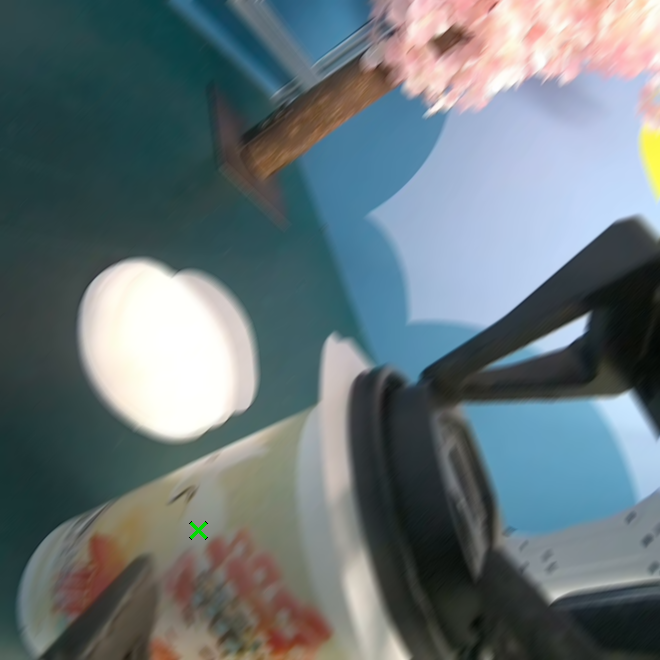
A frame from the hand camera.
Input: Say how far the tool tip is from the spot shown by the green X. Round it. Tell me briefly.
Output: About 5 centimeters straight-line.
